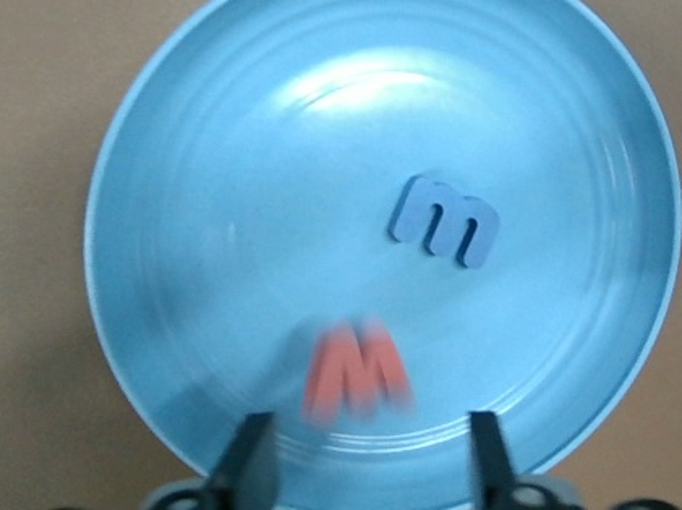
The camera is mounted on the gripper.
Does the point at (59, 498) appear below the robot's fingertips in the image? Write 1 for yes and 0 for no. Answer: 1
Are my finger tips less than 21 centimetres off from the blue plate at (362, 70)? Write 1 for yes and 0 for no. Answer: 1
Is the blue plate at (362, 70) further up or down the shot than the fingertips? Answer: up
